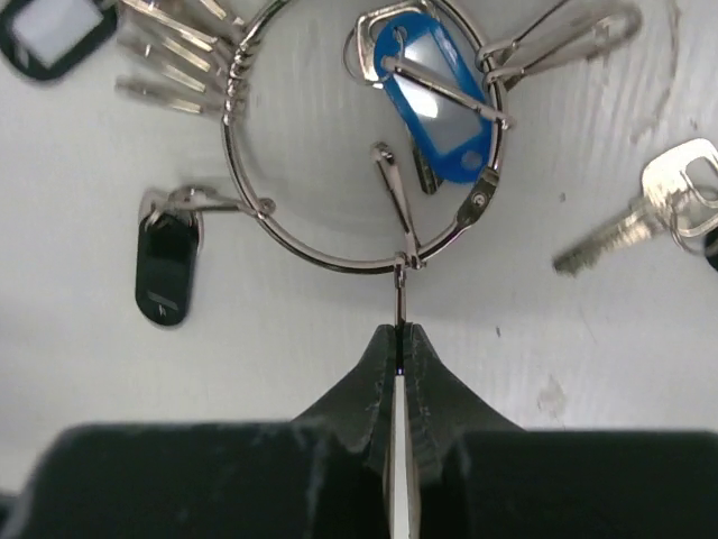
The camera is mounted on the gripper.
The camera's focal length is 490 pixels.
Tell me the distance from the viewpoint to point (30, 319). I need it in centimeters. 21.6
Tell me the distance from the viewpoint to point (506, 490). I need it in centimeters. 2.9
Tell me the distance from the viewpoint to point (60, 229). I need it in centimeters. 19.1
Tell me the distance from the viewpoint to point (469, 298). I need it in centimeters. 15.7
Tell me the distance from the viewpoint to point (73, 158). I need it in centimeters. 17.6
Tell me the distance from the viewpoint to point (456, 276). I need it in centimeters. 15.5
